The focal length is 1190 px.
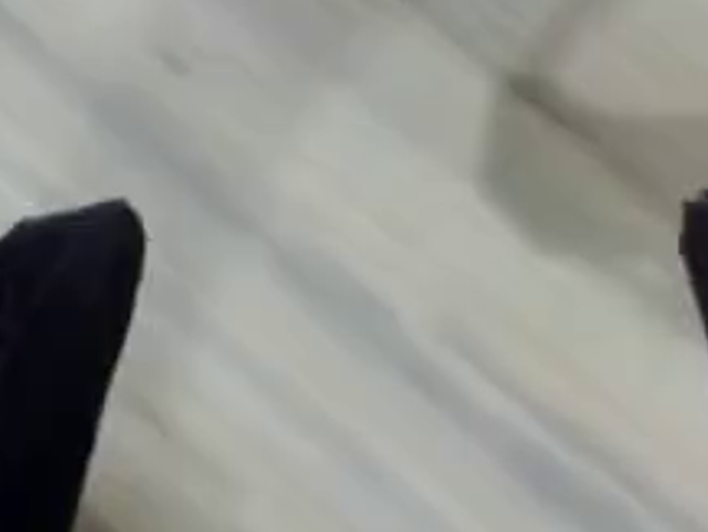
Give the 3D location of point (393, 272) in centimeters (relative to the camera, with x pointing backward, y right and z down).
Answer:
(-43.9, 1.5, 0.2)

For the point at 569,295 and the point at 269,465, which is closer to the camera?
the point at 569,295

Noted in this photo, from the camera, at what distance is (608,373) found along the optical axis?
42.5 centimetres

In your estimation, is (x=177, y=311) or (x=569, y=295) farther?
(x=177, y=311)

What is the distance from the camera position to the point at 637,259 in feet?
1.34

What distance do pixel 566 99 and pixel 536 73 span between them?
0.01 m

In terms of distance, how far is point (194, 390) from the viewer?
48.3 cm

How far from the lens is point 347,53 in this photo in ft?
1.37

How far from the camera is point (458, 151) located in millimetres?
416

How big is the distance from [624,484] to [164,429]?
7.21 inches

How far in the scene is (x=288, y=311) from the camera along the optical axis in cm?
45.8

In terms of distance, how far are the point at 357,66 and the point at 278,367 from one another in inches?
4.85

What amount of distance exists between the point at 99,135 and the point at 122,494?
0.15 meters

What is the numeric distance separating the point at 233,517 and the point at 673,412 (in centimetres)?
18.4

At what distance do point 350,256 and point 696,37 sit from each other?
5.79 inches

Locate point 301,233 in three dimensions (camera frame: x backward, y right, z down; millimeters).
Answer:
(-446, -19, -13)

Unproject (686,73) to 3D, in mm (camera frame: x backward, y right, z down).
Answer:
(-383, 109, -63)

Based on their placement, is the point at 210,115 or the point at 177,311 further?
the point at 177,311

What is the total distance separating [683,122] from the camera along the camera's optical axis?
388 millimetres

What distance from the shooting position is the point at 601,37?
38.8 centimetres

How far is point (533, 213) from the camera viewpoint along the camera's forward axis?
0.41 meters
